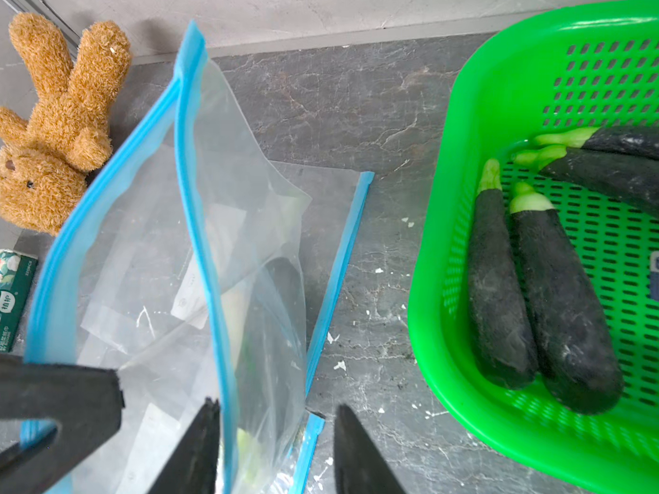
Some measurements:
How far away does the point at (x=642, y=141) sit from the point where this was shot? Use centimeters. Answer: 26
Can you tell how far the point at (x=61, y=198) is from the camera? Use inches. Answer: 16
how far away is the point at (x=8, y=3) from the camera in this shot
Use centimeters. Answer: 46
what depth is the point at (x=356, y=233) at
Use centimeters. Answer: 33
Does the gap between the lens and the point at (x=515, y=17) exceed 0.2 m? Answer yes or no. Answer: Yes.
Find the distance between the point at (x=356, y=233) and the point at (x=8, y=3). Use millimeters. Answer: 706
